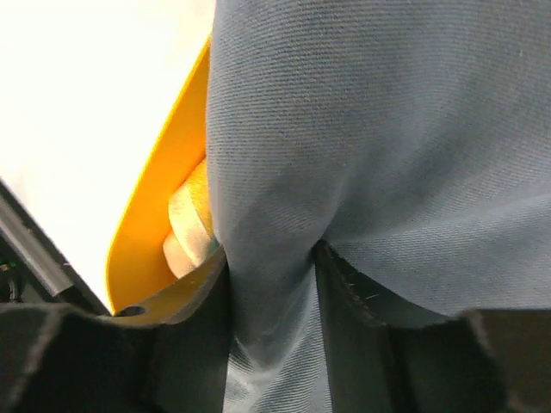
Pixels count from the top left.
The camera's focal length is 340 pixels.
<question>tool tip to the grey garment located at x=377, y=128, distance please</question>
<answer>About 68 millimeters straight-line.</answer>
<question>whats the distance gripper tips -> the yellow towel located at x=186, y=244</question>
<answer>About 73 millimeters.</answer>
